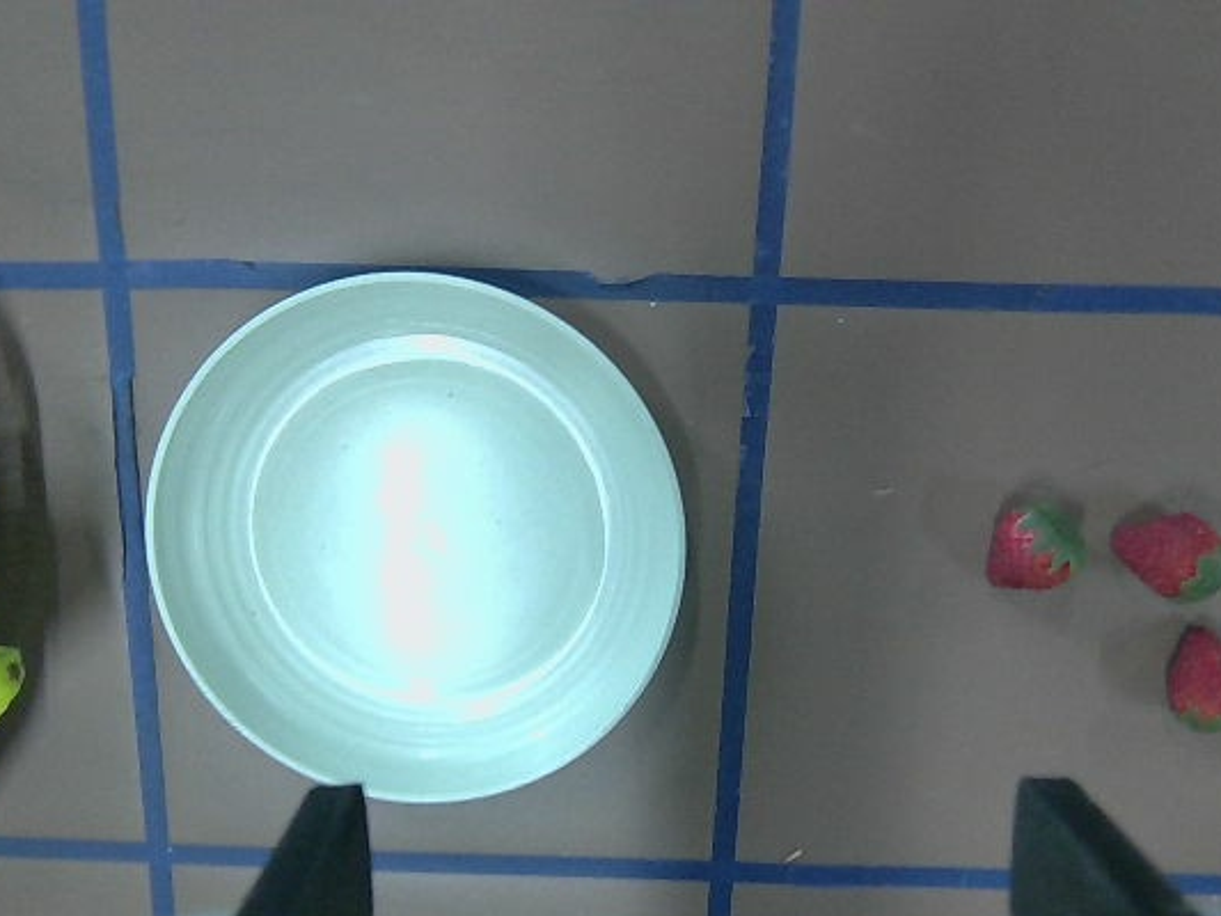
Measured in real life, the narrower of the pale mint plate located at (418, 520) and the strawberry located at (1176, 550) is the strawberry.
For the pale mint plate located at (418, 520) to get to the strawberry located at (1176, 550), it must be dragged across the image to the right.
